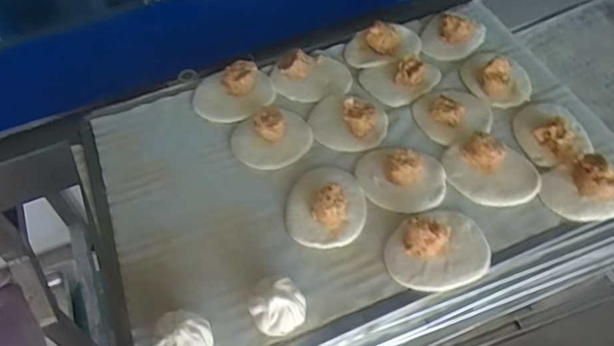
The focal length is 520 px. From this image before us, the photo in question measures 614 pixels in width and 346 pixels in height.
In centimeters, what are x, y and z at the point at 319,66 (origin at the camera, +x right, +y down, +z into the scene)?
(1.7, -14.3, 70.7)

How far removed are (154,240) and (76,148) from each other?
0.189m

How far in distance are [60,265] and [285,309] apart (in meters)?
1.301

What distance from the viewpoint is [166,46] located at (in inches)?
45.80

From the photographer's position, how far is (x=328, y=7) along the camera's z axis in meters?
1.186

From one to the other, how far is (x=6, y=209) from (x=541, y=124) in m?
0.826

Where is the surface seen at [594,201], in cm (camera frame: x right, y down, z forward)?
(30.8, 3.0, 56.5)

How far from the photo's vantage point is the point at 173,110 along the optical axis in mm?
697

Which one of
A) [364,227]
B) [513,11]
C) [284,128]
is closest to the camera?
[364,227]

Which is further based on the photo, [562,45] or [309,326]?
[562,45]

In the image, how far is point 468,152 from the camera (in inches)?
23.83

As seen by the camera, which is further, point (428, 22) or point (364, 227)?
point (428, 22)

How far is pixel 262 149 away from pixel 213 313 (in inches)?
8.17

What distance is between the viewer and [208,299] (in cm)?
53.6

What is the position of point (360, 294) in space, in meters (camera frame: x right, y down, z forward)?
(0.054, 0.123, 0.530)

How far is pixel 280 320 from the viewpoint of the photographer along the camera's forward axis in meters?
0.481

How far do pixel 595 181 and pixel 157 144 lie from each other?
508 millimetres

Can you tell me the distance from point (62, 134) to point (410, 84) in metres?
0.521

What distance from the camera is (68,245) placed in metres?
1.607

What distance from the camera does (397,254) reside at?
540 millimetres

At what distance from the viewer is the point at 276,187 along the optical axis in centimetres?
60.7

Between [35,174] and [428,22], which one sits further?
[35,174]

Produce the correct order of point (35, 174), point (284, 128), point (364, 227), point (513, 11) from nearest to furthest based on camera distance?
point (364, 227), point (284, 128), point (35, 174), point (513, 11)
